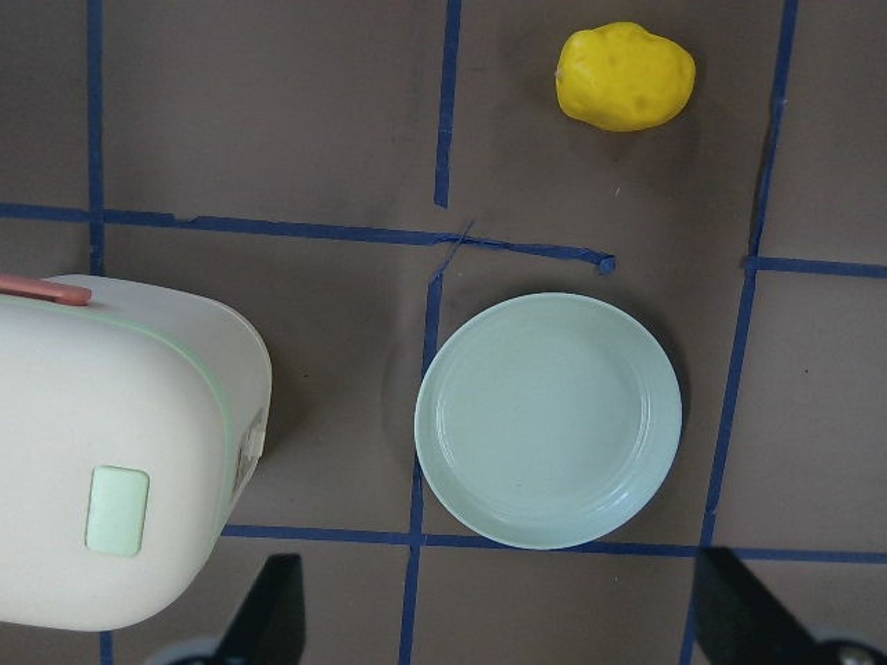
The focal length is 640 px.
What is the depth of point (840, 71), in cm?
46.3
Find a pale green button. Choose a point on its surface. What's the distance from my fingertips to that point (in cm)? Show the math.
Where the fingertips would meet: pixel (495, 569), depth ≈ 16.0 cm
Pale green button: pixel (118, 498), depth ≈ 30.5 cm
Forward = object depth − fingertip depth = 30.5 − 16.0 = 14.5 cm
Right of the fingertips ≈ -17.0 cm
Down from the fingertips ≈ 2.1 cm
Straight-line distance = √(forward² + right² + down²) = √(14.5² + (-17.0)² + 2.1²) = 22.4 cm
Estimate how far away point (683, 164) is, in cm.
47.0
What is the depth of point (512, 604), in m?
0.53
